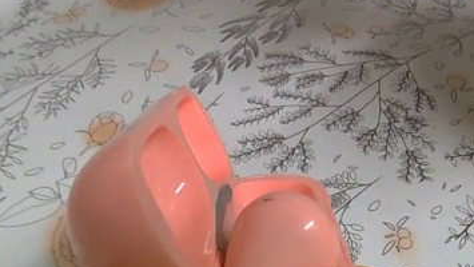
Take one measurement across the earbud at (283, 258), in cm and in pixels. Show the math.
Real size ~ 1.4 cm
Edges: (227, 250), (337, 266)
Apparent size = sqrt((337 - 227)**2 + (266 - 250)**2) = 111 px
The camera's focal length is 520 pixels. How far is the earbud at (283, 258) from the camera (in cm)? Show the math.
Depth = focal length * real size / apparent size = 520 * 1.4 / 111 = 6.6 cm
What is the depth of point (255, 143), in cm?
22.8
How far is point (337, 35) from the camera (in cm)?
28.3
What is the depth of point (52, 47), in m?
0.283
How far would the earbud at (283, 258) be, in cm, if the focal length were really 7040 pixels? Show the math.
Depth = focal length * real size / apparent size = 7040 * 1.4 / 111 = 88.8 cm
